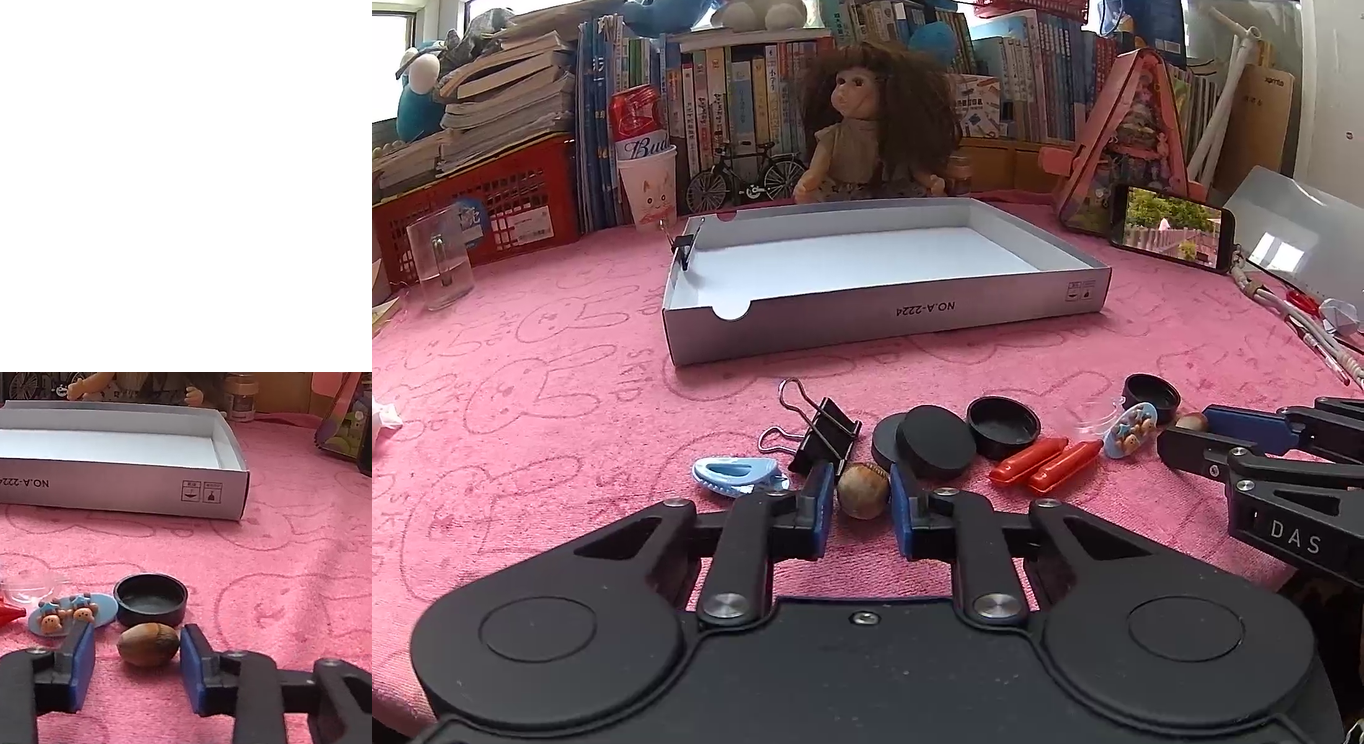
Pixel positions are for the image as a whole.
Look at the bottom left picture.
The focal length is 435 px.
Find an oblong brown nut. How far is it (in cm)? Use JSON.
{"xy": [149, 644], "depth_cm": 16.3}
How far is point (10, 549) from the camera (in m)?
0.246
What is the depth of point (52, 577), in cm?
22.4
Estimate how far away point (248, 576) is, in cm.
23.0
